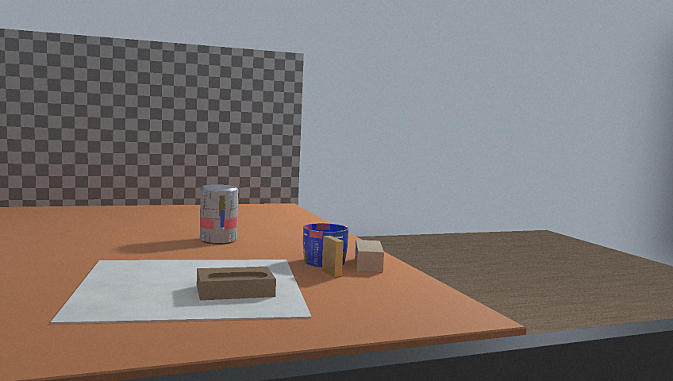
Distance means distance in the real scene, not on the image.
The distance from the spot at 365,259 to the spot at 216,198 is 33.1 cm.
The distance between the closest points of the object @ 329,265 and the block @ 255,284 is 11.7 cm.
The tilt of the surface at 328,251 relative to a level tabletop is 90°.
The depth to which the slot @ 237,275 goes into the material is 0.6 cm.
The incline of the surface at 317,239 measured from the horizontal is 89°.
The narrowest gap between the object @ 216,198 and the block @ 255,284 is 27.7 cm.
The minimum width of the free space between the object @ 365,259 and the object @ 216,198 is 25.3 cm.
